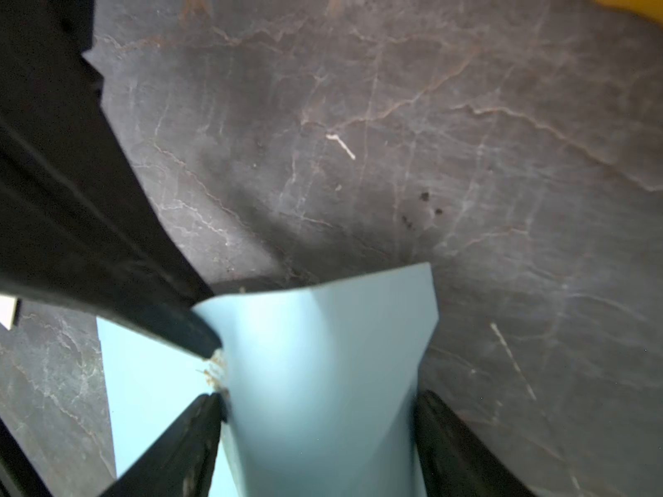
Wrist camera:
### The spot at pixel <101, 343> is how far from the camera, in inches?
5.8in.

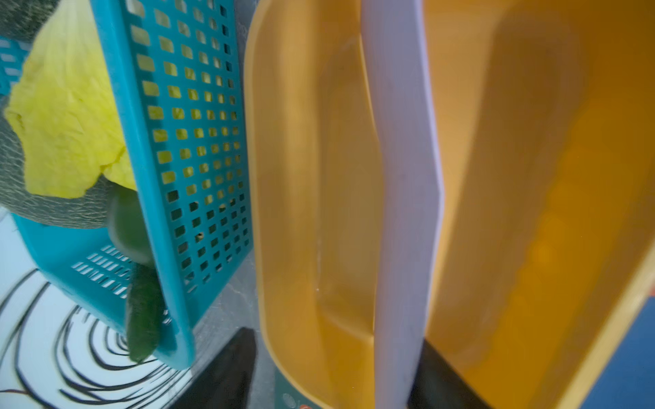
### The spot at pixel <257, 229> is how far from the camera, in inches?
5.1in.

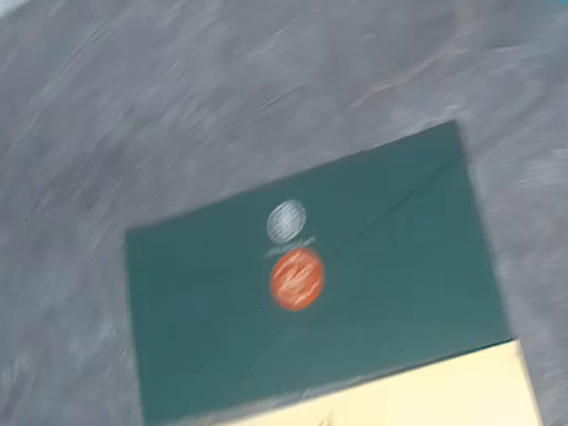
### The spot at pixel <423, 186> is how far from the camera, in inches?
11.3in.

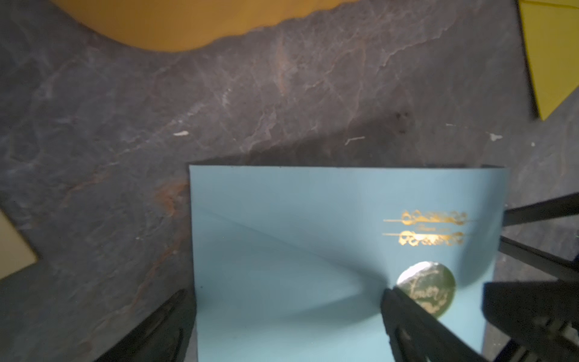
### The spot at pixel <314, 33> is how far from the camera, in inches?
4.0in.

